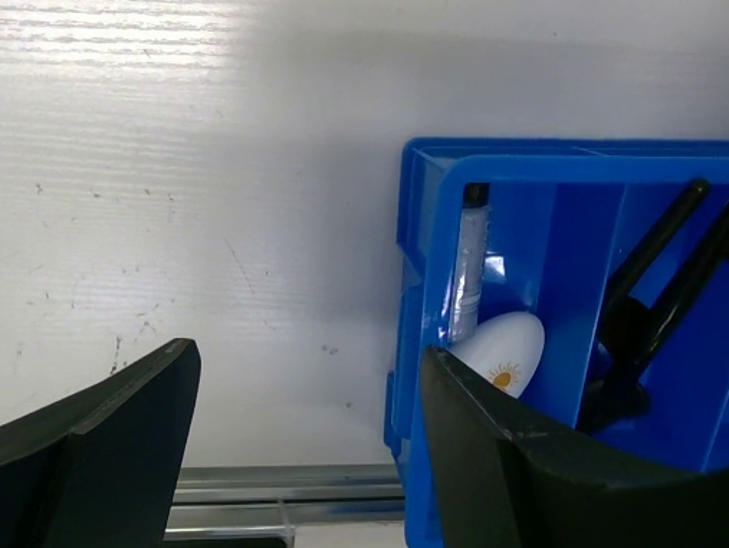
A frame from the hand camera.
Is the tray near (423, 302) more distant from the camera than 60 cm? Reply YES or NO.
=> NO
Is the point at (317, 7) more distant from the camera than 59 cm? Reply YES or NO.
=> NO
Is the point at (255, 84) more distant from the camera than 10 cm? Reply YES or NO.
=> YES
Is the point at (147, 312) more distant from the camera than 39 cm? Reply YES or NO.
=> NO
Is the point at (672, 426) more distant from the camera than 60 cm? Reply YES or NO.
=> NO
